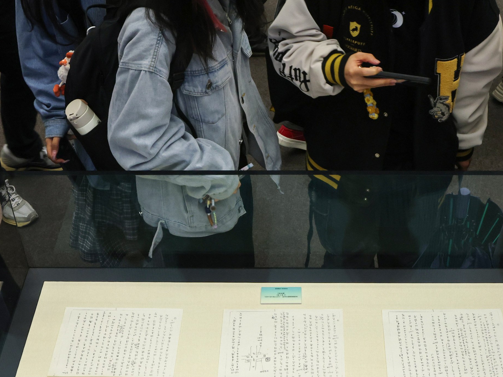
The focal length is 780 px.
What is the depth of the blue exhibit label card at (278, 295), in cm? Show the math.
Edges: (260, 295), (301, 295)
Actual size ≈ 9.8 cm
Apparent size = 301 − 260 = 41 px
Distance from the camera = focal length × actual size ÷ apparent size = 780 × 9.8 ÷ 41 = 186.4 cm
